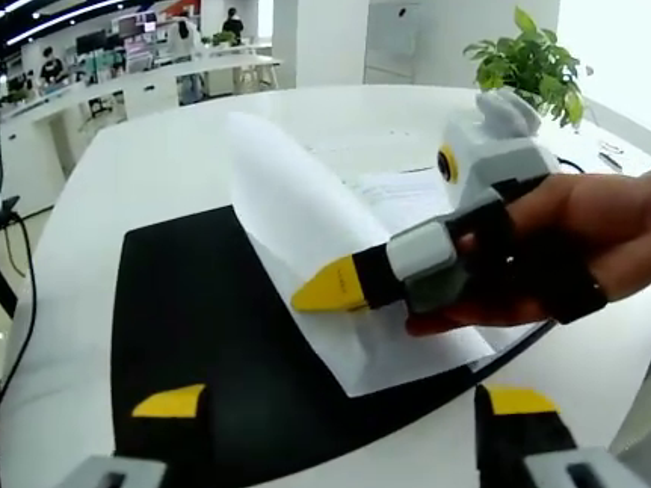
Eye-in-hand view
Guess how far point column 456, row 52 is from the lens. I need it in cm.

234.9 cm

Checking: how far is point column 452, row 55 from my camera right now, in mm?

2408 mm

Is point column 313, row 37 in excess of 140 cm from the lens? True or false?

true

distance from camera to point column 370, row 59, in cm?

330.1 cm

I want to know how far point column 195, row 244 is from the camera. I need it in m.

0.335 m

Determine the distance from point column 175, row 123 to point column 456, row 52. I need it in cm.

268.1 cm

